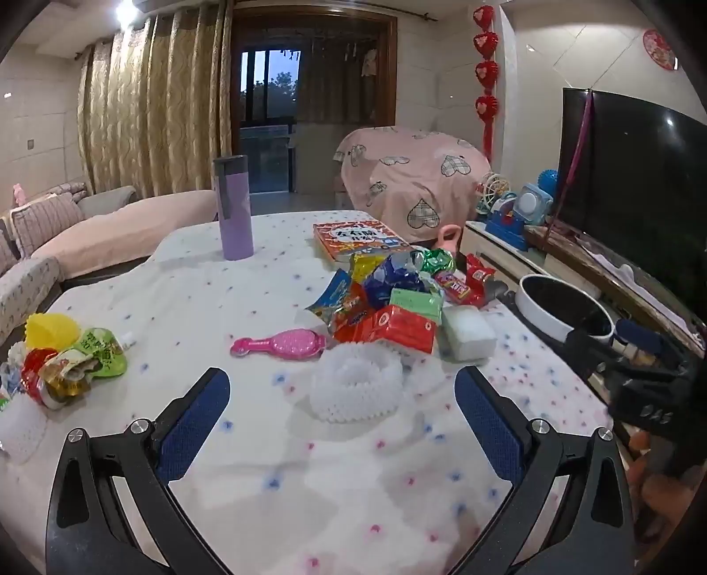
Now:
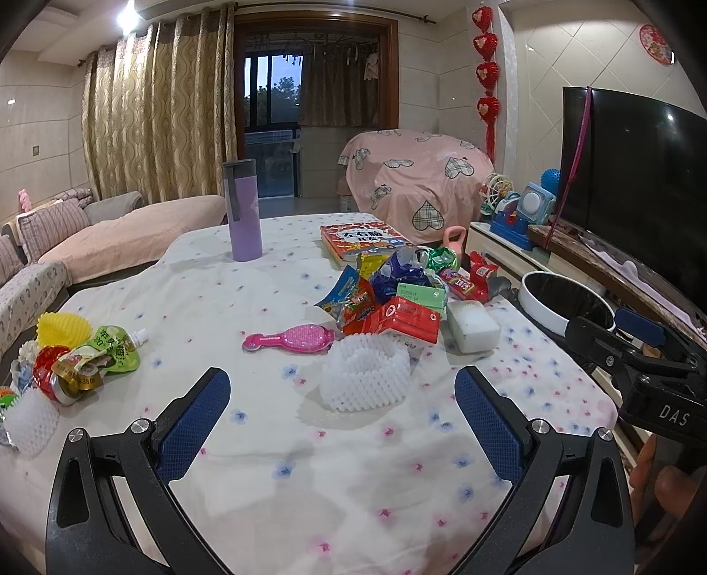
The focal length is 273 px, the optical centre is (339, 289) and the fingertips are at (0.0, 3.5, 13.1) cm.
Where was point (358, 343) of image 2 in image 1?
[349, 352]
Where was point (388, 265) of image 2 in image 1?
[381, 269]
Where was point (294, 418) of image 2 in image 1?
[282, 428]
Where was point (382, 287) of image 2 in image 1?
[375, 292]
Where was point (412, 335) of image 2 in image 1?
[405, 345]
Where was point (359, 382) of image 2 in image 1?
[350, 392]
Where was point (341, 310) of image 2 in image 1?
[332, 314]
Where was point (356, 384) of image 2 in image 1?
[347, 394]
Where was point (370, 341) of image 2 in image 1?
[362, 350]
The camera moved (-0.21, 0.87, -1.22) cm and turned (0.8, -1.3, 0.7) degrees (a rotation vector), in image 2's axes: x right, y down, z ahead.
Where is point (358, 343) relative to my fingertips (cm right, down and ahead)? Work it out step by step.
Same point in image 1: (349, 352)
Lens distortion: too large to triangulate
Estimated depth ≈ 22.4 cm
Right of the camera = (x − centre x) × depth ÷ focal length = (358 − 339) × 22.4 ÷ 273 = 1.6 cm
Down from the camera = (y − centre y) × depth ÷ focal length = (343 − 289) × 22.4 ÷ 273 = 4.4 cm
Offset = (right, down, depth) − fingertips = (1.6, 4.4, 22.4) − (0.0, 3.5, 13.1) = (1.6, 0.9, 9.3) cm
Is that point where the fingertips would close? no
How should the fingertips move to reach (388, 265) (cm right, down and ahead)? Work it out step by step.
Same point in image 1: (381, 269)
Lens distortion: small
With the camera's turn undone = (381, 269) rotated by (-0.8, 1.3, -0.7) degrees = (387, 272)
Disparity in y = 272 − 265 = 7 px, too small to triangulate
Estimated depth ≈ 28.6 cm
Right of the camera = (x − centre x) × depth ÷ focal length = (388 − 339) × 28.6 ÷ 273 = 5.1 cm
Down from the camera = (y − centre y) × depth ÷ focal length = (265 − 289) × 28.6 ÷ 273 = -2.5 cm
Offset = (right, down, depth) − fingertips = (5.1, -2.5, 28.6) − (0.0, 3.5, 13.1) = (5.1, -6.0, 15.5) cm
Is that point where the fingertips would close? no
